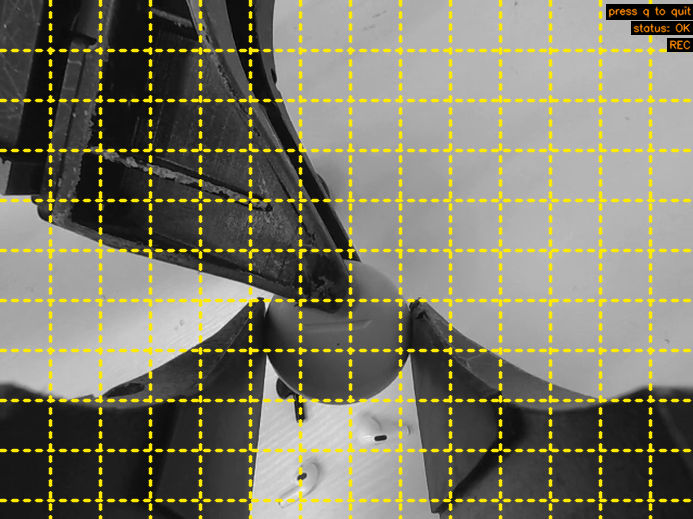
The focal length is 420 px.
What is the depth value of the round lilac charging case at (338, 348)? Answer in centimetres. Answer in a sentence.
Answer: The range from the camera to the round lilac charging case at (338, 348) is 12.9 centimetres.
